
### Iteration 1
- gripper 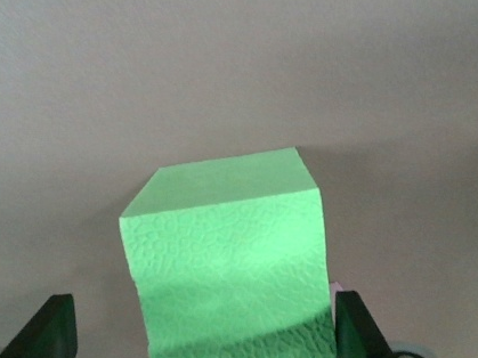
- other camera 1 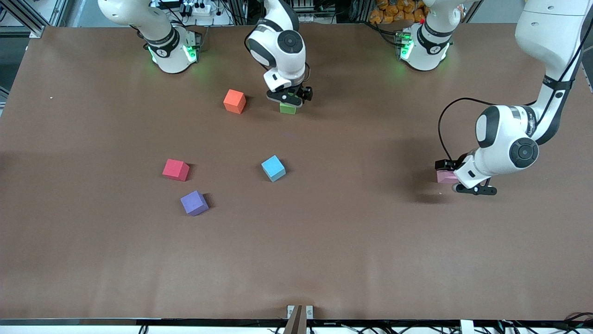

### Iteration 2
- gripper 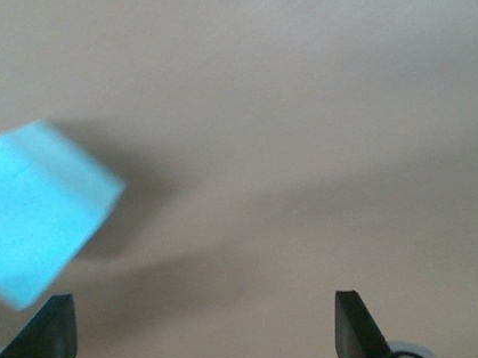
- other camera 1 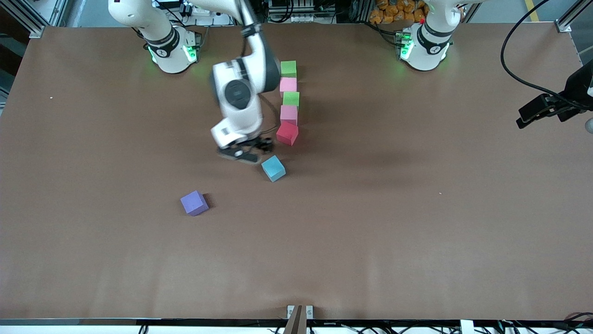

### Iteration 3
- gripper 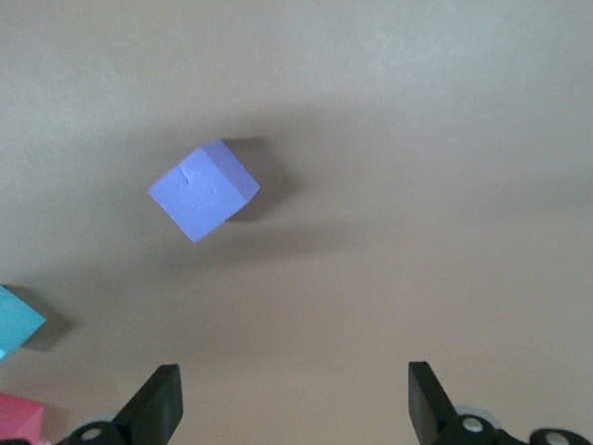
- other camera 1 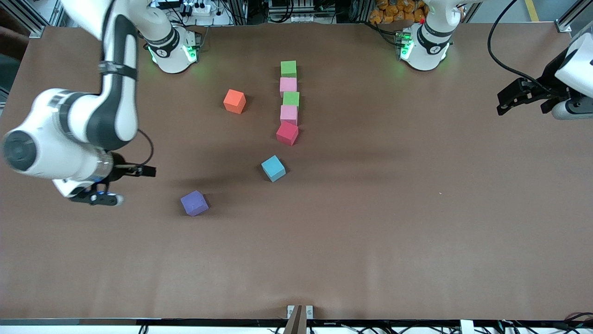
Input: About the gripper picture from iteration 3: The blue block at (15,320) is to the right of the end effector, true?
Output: no
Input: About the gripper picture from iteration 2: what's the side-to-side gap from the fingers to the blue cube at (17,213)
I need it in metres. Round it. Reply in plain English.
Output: That's 0.09 metres to the left.
